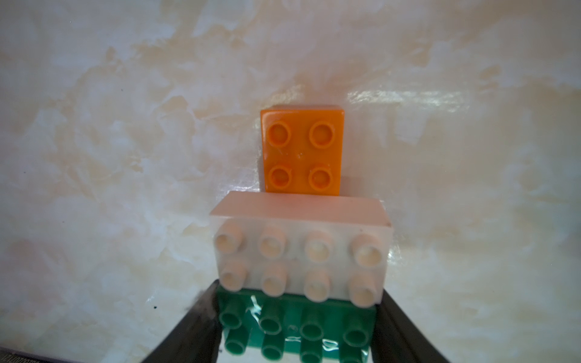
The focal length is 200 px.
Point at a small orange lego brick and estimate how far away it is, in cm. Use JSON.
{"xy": [301, 132], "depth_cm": 7.4}
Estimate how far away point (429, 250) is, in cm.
10.9
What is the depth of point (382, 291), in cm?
6.8
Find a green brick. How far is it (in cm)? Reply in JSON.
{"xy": [285, 324], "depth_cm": 7.7}
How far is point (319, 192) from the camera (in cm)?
8.1
